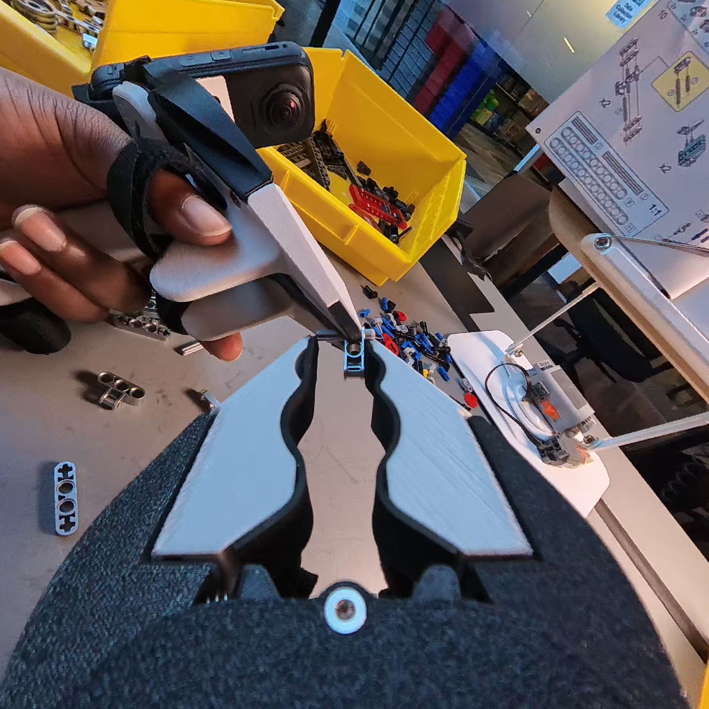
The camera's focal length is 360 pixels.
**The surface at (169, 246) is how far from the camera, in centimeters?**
14.1

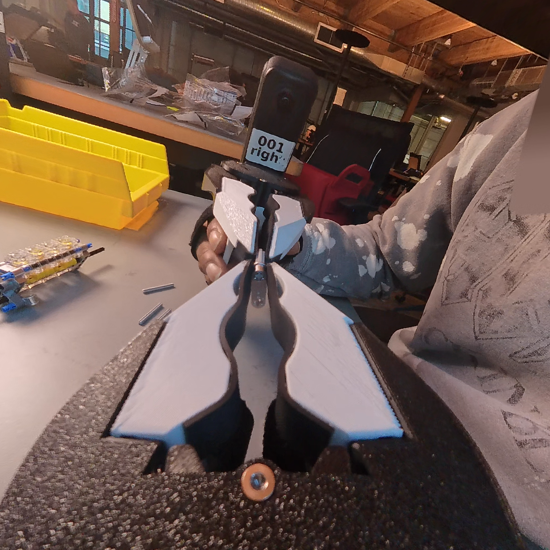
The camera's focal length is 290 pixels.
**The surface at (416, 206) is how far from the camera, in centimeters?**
39.6

